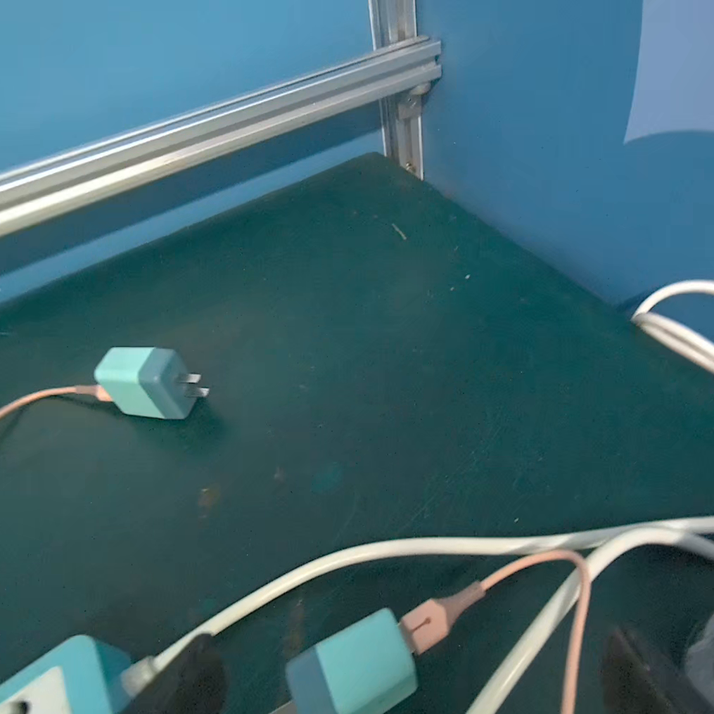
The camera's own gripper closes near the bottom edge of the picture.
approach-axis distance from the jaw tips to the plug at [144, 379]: 8.0 in
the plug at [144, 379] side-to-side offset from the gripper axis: Left by 6.4 in
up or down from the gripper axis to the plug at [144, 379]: Down
